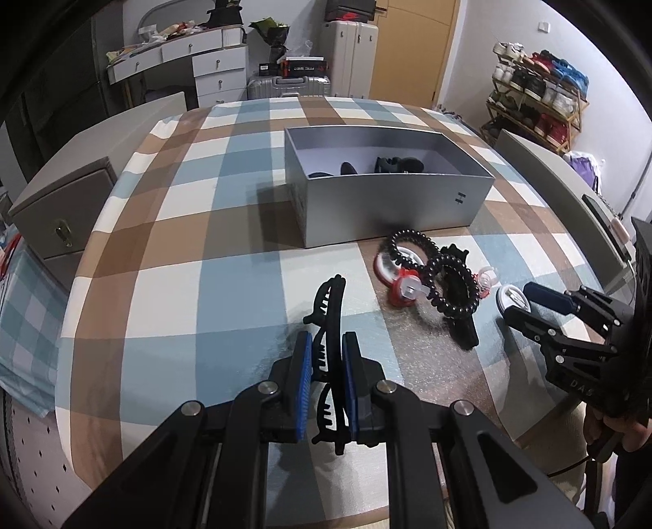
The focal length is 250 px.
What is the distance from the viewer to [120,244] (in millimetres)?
187

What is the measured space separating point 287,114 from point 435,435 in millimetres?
484

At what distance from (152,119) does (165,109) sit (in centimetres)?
7.0

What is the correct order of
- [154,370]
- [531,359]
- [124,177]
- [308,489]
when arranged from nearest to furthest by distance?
1. [308,489]
2. [154,370]
3. [531,359]
4. [124,177]

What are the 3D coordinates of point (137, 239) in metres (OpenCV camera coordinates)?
(-0.184, -0.037, 0.191)

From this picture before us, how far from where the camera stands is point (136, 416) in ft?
0.356

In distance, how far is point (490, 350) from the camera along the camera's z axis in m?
0.155

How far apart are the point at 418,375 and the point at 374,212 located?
12.0cm

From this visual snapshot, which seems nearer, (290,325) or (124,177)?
(290,325)

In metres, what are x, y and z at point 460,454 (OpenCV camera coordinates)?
(0.036, 0.048, 0.048)

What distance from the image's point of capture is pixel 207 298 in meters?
0.165

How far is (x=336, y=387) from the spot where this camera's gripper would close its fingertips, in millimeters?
30

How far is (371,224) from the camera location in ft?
0.634

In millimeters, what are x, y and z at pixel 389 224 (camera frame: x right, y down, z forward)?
(52, -44, 200)

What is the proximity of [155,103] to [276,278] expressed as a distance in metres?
0.580

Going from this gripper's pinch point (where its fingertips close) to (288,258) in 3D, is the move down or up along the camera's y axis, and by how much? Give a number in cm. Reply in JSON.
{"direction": "up", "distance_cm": 5.0}

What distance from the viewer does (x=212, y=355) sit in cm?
14.2

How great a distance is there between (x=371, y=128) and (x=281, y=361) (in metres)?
0.227

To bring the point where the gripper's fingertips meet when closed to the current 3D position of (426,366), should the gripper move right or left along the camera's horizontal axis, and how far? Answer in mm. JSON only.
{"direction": "right", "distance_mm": 65}

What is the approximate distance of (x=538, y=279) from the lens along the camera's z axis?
20.2 centimetres

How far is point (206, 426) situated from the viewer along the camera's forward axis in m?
0.061

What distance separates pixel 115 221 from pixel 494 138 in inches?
75.21

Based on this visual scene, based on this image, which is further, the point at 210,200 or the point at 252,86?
the point at 252,86

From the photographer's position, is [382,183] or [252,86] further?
[252,86]

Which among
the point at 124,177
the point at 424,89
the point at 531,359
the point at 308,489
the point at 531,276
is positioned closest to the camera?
the point at 308,489

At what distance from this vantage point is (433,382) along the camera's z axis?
14.1cm

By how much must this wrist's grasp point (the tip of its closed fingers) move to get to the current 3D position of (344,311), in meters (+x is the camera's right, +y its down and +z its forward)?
(0.012, -0.012, 0.037)
